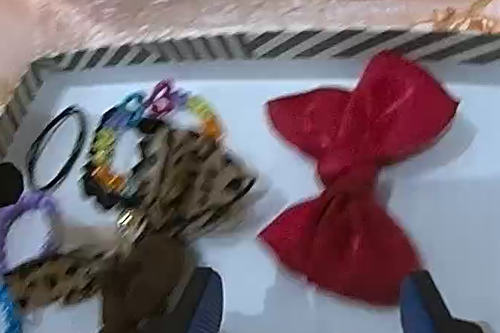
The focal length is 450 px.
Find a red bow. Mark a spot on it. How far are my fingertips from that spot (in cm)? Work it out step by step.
Where the fingertips would meet: pixel (311, 288), depth ≈ 12.9 cm
Red bow: pixel (350, 176), depth ≈ 18.6 cm
Ahead = object depth − fingertip depth = 18.6 − 12.9 = 5.7 cm
Right of the fingertips ≈ 1.6 cm
Down from the fingertips ≈ -3.1 cm
Total distance = √(ahead² + right² + down²) = √(5.7² + 1.6² + (-3.1)²) = 6.7 cm
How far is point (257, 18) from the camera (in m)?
0.280
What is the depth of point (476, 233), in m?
0.177
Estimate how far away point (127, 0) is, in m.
0.280
